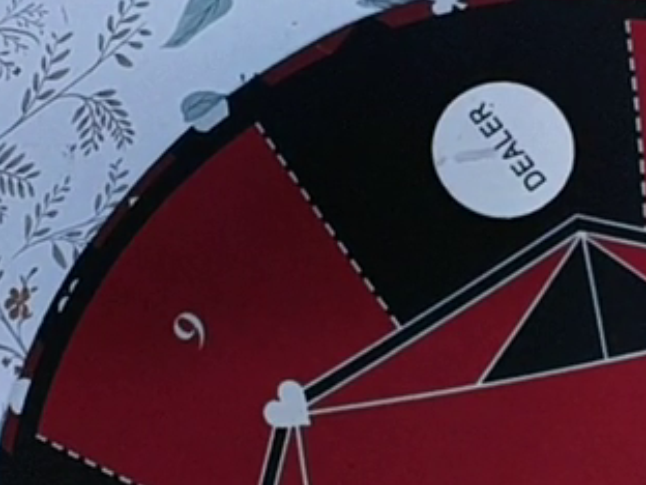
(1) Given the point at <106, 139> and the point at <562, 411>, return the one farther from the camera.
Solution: point at <106, 139>
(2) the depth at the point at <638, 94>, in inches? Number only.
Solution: 8.8
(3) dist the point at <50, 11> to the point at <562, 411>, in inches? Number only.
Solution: 10.1
